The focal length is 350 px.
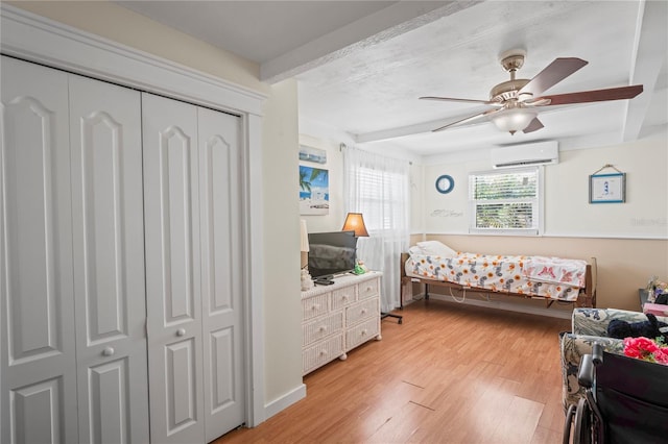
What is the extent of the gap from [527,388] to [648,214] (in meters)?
3.04

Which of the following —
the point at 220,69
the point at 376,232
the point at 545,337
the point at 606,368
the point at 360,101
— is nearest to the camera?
the point at 606,368

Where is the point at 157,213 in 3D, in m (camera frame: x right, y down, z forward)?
(-0.93, -0.05, 1.82)

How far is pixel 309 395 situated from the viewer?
8.59 ft

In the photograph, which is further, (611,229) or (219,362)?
(611,229)

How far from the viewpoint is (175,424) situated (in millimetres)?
1918

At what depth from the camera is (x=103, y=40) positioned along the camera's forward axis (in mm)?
1565

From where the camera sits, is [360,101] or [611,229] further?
[611,229]

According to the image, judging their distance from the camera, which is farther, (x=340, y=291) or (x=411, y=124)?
(x=411, y=124)

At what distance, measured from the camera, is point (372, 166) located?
4609mm

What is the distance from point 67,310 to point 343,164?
10.5 ft

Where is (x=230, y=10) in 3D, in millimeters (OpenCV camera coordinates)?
(-505, -1029, 1687)

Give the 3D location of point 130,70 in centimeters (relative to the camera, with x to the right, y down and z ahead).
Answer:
(-97, -73, 166)

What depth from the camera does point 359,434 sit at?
7.04ft

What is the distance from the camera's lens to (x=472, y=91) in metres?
2.88

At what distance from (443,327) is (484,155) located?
8.86 ft

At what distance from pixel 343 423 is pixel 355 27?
2.35 meters

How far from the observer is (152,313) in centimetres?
181

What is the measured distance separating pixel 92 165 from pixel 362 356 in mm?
2732

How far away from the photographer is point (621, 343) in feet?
6.01

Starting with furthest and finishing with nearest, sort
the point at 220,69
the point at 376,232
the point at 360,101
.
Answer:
1. the point at 376,232
2. the point at 360,101
3. the point at 220,69

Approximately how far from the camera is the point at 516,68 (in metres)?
2.29

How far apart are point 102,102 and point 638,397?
251 centimetres
